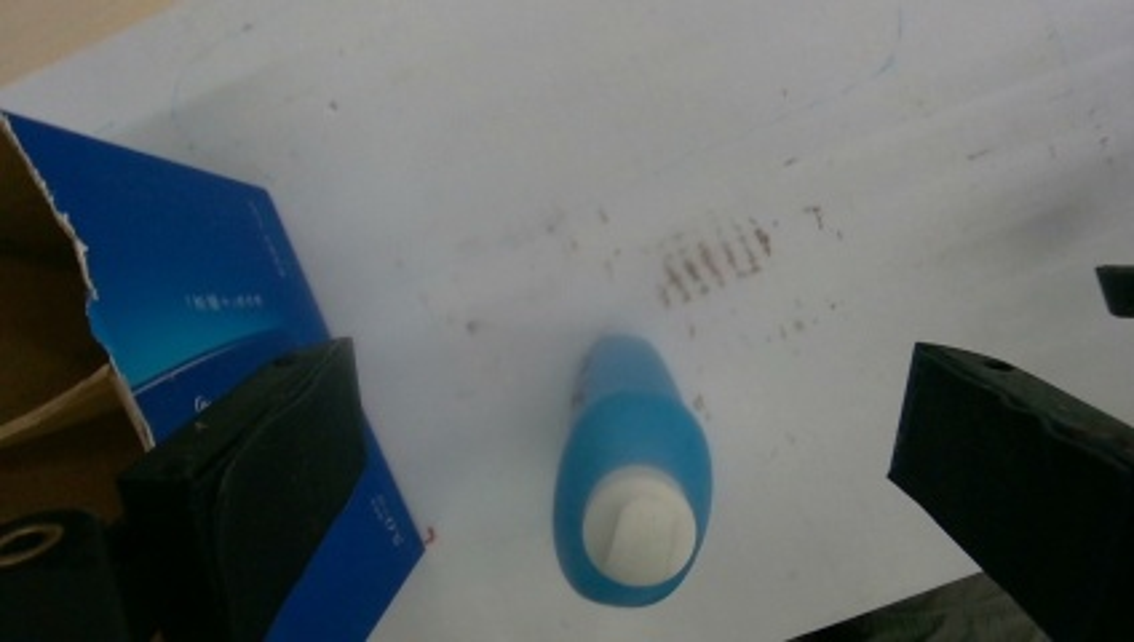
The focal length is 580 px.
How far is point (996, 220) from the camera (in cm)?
33.3
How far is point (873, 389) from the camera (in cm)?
34.6
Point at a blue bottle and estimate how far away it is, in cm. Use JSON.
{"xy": [635, 469], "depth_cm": 17.5}
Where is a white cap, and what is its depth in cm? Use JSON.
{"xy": [640, 522], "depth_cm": 16.5}
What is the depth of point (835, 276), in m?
0.34
